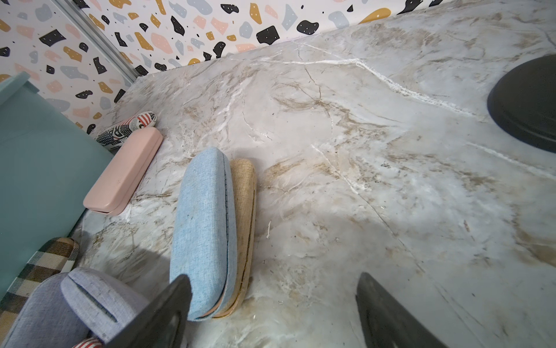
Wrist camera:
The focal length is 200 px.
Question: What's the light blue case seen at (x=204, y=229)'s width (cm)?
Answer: 6.1 centimeters wide.

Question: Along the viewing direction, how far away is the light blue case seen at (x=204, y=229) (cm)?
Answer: That's 16.4 centimeters.

